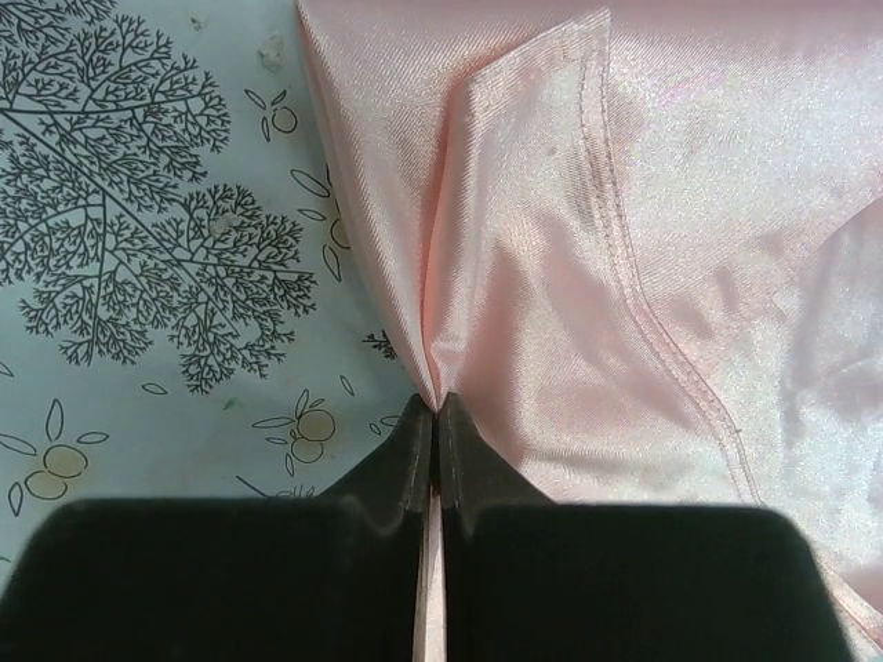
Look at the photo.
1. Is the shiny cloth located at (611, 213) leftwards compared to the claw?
no
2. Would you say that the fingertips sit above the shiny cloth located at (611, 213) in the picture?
No.
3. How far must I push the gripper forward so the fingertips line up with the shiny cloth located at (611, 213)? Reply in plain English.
The axial distance from the jaws to the shiny cloth located at (611, 213) is 3.8 cm.
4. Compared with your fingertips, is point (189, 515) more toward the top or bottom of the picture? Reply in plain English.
Point (189, 515) is nearer the bottom of the picture than the fingertips.
